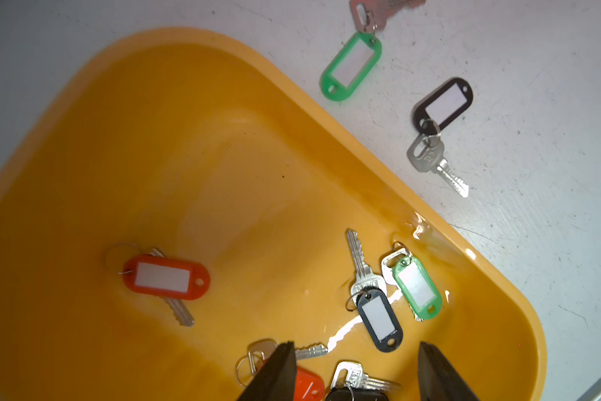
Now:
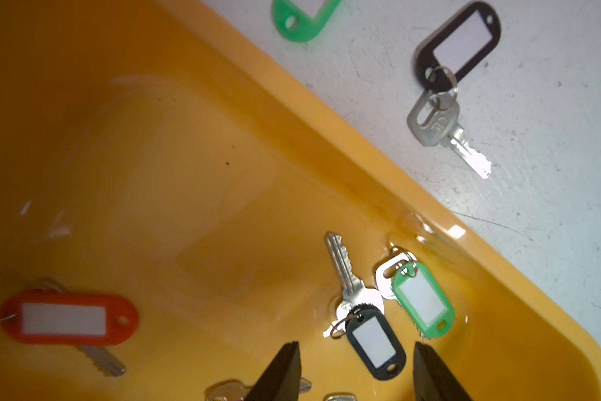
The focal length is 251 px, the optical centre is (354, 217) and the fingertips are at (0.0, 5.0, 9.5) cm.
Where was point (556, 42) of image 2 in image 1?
[514, 104]
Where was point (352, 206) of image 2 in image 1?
[366, 210]
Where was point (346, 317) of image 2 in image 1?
[357, 294]
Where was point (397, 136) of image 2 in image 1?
[400, 164]
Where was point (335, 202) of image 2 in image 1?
[354, 207]
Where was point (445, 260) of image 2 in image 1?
[435, 255]
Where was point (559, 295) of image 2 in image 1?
[530, 295]
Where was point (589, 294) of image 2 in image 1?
[556, 297]
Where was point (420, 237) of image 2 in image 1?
[416, 236]
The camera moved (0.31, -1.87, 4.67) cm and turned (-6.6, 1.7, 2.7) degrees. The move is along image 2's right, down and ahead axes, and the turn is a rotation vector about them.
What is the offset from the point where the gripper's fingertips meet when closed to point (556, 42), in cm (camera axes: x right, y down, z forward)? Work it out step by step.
In image 1: (514, 104)
Lens distortion: small
Corrected for the turn = (514, 104) rotated by (6.6, -1.7, -2.7) degrees = (507, 62)
Parallax in x = 507 − 556 = -49 px
Pixels from centre = 507 − 354 = 153 px
Depth = (focal length × move right − pixels from centre × move ahead) / parallax = (251 × 0.31 − 153 × 4.67) / (-49) = (77.81 − 714.51) / (-49) = -636.7 / (-49) = 13.0 cm
Right of the camera ≈ 10.5 cm
Down from the camera ≈ -8.5 cm
From the fingertips = (right, down, depth) − fingertips = (10.5, -8.5, 13.0) − (0.0, 5.0, 9.5) = (10.5, -13.5, 3.5) cm
If I closed now, would that point be between the fingertips? no
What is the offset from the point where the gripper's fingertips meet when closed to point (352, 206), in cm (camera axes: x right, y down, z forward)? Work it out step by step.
In image 1: (366, 210)
Lens distortion: small
Corrected for the turn = (366, 210) rotated by (6.6, -1.7, -2.7) degrees = (358, 180)
Parallax in y = 180 − 206 = -26 px
Pixels from centre = 180 − 217 = -37 px
Depth = (focal length × move down − pixels from centre × move ahead) / parallax = (251 × (-1.87) − (-37) × 4.67) / (-26) = (-469.37 − (-172.79)) / (-26) = -296.58 / (-26) = 11.4 cm
Right of the camera = (x − centre x) × depth / focal length = (352 − 354) × 11.4 / 251 = -0.1 cm
Down from the camera = (y − centre y) × depth / focal length = (206 − 217) × 11.4 / 251 = -0.5 cm
From the fingertips = (right, down, depth) − fingertips = (-0.1, -0.5, 11.4) − (0.0, 5.0, 9.5) = (-0.1, -5.5, 1.9) cm
If I closed now, would that point be between the fingertips? no
